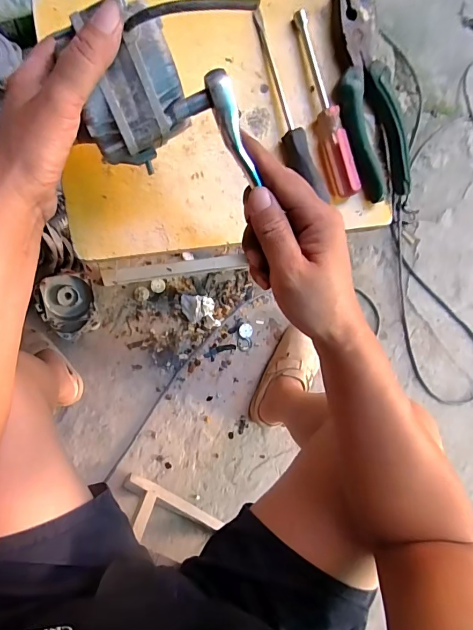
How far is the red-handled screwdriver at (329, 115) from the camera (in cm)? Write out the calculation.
Opposite edges: (296, 13), (347, 198)
True size across the line of sight ~ 19.2 cm
Apparent size = sqrt((347 - 296)**2 + (198 - 13)**2) = 192 px
Focal length ~ 390 px
Depth = focal length * true size / apparent size = 390 * 19.2 / 192 = 39.0 cm
